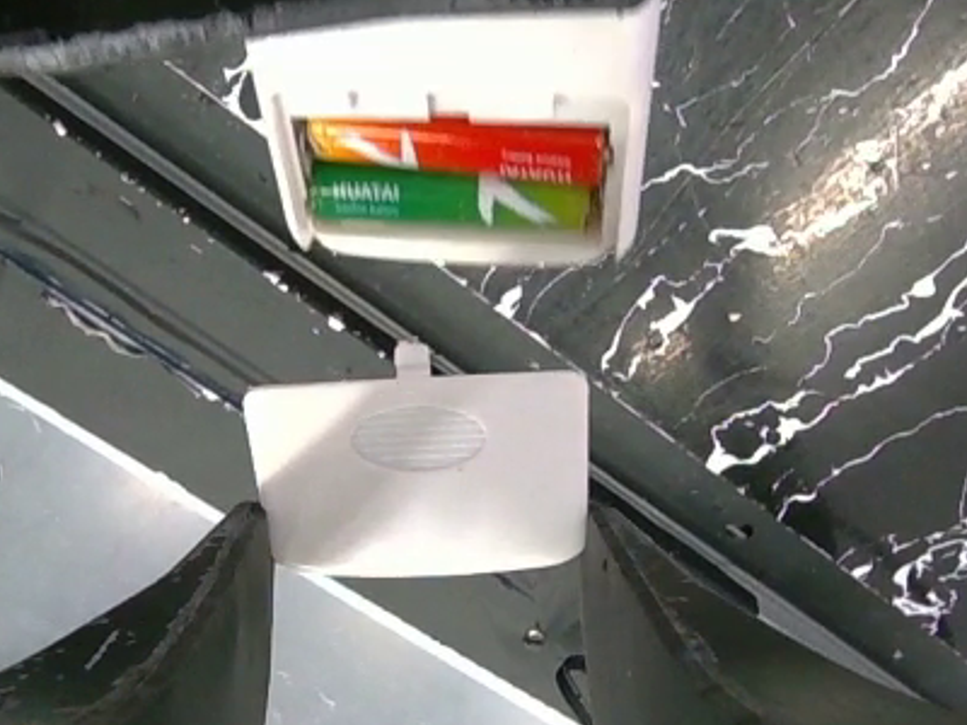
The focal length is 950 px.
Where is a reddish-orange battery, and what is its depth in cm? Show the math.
Pixel: (547, 153)
Opposite edges: (307, 140), (608, 157)
Apparent span = sqrt((608 - 307)^2 + (157 - 140)^2) = 301 px
Physical span: about 4.2 cm
Depth = focal length * physical span / apparent span = 950 * 4.2 / 301 = 13.3 cm
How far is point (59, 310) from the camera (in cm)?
36.2
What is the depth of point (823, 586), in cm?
40.5
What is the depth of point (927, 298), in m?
0.309
